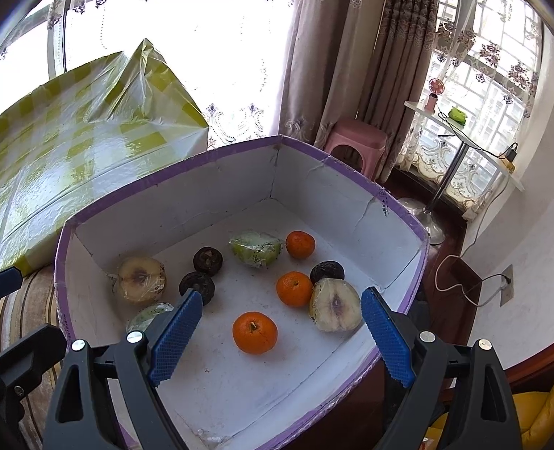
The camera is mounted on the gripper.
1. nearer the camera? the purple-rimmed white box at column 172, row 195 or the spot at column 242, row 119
Should be the purple-rimmed white box at column 172, row 195.
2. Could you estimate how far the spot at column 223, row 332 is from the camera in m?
About 0.217 m.
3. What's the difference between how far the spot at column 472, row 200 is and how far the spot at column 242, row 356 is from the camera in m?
The spot at column 472, row 200 is 0.980 m farther back.
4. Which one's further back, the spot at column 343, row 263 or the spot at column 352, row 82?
Looks like the spot at column 352, row 82.
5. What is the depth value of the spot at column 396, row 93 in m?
Its depth is about 1.038 m.
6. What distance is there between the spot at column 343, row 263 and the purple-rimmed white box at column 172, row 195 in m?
Around 0.240 m.
